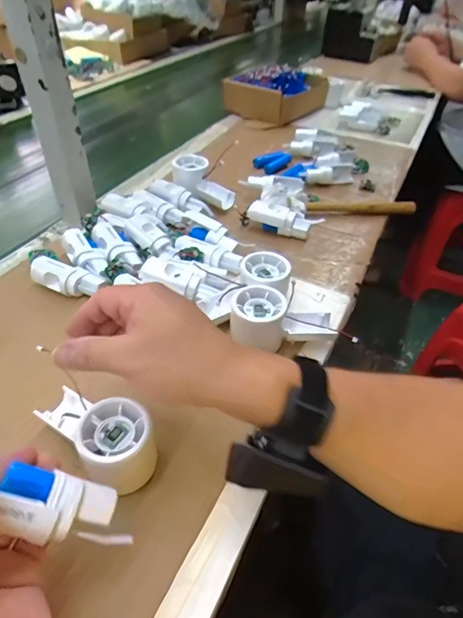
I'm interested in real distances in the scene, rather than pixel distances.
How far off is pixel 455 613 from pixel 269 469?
25.6 cm

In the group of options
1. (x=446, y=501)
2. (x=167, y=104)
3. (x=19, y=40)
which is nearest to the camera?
(x=446, y=501)

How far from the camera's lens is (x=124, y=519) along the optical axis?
327mm

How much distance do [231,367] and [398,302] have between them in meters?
1.588

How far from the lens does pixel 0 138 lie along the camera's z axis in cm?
99.8

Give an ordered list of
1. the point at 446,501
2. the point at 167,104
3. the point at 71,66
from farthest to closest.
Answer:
1. the point at 167,104
2. the point at 71,66
3. the point at 446,501

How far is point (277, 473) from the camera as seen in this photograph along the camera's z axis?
0.962 feet

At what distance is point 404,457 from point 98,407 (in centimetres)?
23.1

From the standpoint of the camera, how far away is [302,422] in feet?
0.929

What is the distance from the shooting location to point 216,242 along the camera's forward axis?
0.571 meters

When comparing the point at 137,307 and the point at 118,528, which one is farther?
the point at 118,528

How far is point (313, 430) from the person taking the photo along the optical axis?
0.285 meters

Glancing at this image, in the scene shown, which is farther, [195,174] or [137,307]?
[195,174]

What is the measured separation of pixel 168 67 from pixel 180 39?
0.719 feet

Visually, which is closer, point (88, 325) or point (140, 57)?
point (88, 325)

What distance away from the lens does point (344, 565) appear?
45.9 centimetres

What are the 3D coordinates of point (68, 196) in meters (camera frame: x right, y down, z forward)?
(-0.234, -0.161, 0.601)

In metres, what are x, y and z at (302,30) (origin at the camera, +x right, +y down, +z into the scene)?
(0.372, -1.453, 2.181)

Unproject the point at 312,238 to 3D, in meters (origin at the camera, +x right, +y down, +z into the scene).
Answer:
(0.123, -0.107, 0.635)

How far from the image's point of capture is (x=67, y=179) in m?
0.584

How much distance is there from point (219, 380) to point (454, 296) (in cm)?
160.3

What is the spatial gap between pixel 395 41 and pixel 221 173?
1.260 metres

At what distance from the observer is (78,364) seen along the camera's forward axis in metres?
0.293
